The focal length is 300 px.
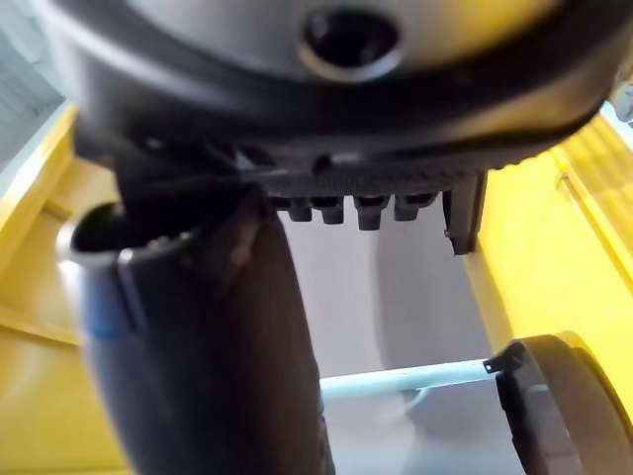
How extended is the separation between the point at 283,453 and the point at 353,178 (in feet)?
0.220

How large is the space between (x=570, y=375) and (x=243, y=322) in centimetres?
21.6

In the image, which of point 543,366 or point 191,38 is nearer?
point 191,38

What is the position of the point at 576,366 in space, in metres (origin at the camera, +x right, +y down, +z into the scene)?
(0.160, 0.078, 0.186)

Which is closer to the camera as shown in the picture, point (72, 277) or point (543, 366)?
point (72, 277)

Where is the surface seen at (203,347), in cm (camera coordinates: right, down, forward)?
(-2.2, 1.9, 5.5)

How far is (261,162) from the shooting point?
2.41 inches

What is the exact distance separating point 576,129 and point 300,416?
89mm

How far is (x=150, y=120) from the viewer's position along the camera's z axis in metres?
0.055

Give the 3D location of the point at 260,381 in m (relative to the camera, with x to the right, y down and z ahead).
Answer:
(-0.013, 0.029, 0.063)

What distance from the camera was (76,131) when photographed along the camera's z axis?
0.196 ft

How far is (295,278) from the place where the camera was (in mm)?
78

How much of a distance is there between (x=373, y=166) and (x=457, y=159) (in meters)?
0.016

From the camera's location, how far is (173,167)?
0.197ft

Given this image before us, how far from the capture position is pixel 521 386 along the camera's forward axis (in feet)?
0.682

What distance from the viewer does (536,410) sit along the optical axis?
0.194 meters

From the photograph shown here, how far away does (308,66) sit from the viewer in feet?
0.168

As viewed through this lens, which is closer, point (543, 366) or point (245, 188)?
point (245, 188)

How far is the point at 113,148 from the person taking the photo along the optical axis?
59mm

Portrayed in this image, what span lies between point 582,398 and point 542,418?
0.088ft
